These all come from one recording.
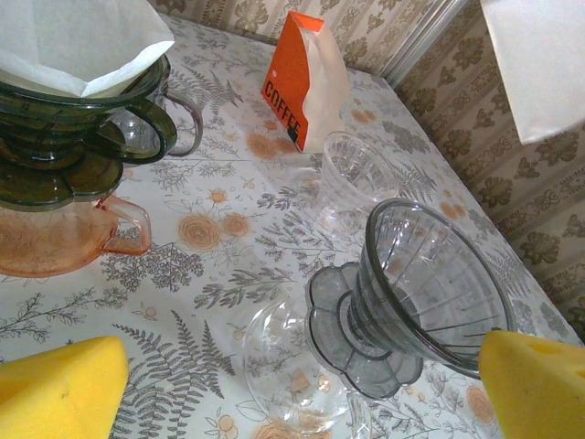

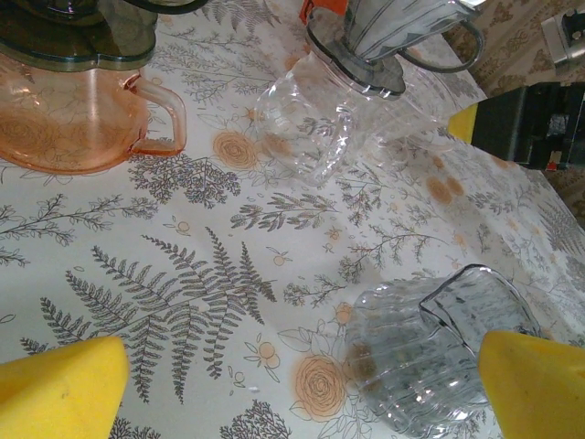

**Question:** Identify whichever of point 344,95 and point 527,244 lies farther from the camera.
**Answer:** Point 527,244.

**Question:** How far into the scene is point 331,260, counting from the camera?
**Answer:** 29.4cm.

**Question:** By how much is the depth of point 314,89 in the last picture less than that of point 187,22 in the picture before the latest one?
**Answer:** 28.0cm.

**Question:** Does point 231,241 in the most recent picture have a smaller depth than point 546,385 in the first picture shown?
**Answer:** No.

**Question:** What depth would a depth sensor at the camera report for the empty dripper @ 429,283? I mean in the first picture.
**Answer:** 23.7cm.

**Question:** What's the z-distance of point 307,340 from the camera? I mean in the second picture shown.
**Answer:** 24.7cm.

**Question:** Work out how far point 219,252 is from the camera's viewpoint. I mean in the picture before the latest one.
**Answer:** 34.0cm.

